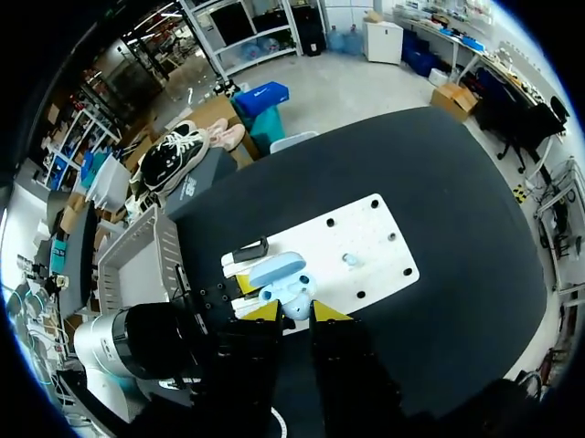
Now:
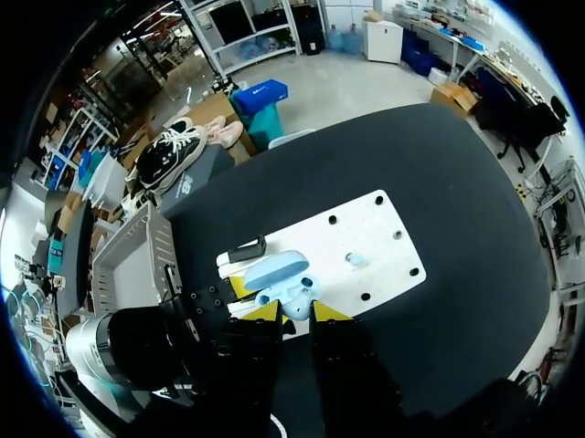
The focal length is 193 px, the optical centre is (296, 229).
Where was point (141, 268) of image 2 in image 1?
[147, 268]
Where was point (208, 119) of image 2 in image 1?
[211, 122]
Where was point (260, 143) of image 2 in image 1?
[261, 145]
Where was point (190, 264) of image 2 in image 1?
[195, 264]
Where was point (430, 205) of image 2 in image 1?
[425, 208]
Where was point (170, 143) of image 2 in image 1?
[174, 146]
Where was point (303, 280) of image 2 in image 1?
[301, 278]
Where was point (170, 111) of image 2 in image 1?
[172, 112]
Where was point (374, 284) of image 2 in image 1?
[369, 283]
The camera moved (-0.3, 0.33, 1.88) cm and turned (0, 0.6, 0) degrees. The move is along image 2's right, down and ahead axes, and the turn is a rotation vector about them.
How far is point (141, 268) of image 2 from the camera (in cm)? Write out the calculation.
Same point in image 1: (147, 268)
Lens distortion: too large to triangulate
Depth ≈ 35.4 cm
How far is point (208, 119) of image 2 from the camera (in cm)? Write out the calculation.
Same point in image 1: (211, 122)
Lens distortion: too large to triangulate
Depth ≈ 85.1 cm
